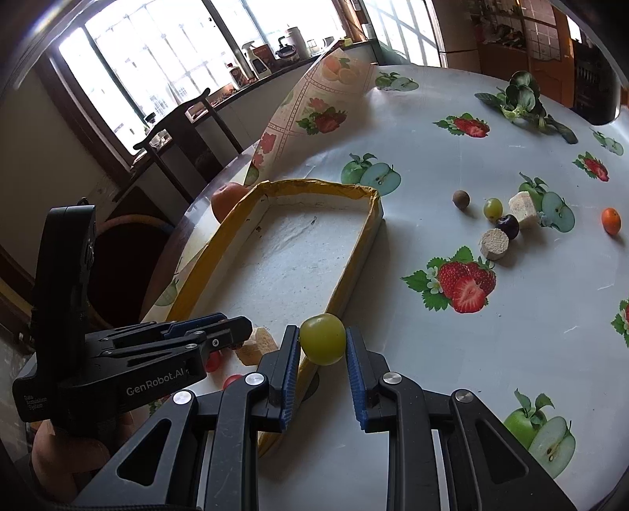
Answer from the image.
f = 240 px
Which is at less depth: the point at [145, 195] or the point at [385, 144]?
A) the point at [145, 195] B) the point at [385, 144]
B

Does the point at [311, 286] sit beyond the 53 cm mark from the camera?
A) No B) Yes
A

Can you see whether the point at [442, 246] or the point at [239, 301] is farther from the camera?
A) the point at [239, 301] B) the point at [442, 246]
A

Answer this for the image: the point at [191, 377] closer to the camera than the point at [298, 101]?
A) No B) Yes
B

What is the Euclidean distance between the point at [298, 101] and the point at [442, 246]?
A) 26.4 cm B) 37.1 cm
B

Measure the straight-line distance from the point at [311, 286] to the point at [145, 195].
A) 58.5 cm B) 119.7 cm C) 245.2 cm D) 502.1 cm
B

